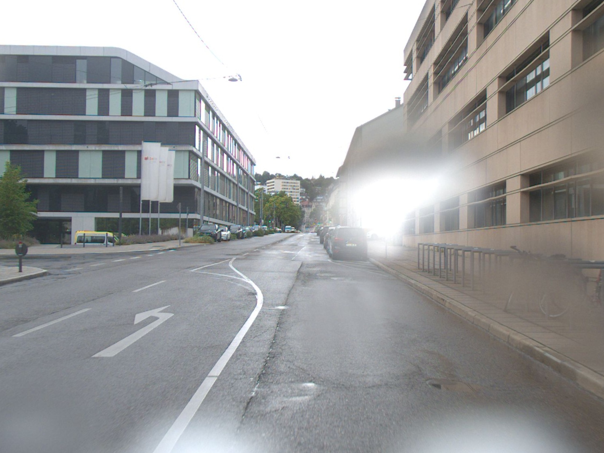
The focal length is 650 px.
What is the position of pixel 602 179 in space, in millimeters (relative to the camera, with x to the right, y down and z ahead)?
(9093, -1359, 19359)

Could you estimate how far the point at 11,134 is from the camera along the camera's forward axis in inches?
3061

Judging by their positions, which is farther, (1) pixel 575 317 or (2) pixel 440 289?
(2) pixel 440 289

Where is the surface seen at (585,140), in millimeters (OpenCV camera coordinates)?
(8017, -2301, 18064)

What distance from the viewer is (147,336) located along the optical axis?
30.5 ft

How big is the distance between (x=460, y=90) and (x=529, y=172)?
38.2 feet

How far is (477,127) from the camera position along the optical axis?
34.9m

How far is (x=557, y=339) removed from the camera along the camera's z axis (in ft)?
27.3

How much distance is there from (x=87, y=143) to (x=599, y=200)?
68.7m

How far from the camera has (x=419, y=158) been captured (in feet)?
157

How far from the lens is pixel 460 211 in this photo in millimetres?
33704

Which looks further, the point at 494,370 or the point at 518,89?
the point at 518,89

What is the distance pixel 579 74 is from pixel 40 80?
71.9 metres

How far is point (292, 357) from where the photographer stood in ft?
25.7

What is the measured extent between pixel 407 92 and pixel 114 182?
122 feet

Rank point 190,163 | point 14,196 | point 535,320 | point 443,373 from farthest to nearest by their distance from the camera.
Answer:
point 190,163 → point 14,196 → point 535,320 → point 443,373

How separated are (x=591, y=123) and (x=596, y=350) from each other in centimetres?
1188

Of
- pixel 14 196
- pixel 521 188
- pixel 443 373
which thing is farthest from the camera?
pixel 14 196

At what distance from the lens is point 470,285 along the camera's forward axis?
16269mm

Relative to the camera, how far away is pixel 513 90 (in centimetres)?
2673

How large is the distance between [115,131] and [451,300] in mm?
70154

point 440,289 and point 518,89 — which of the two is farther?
point 518,89

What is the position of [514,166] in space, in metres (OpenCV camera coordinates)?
(8.15, -2.19, 24.69)
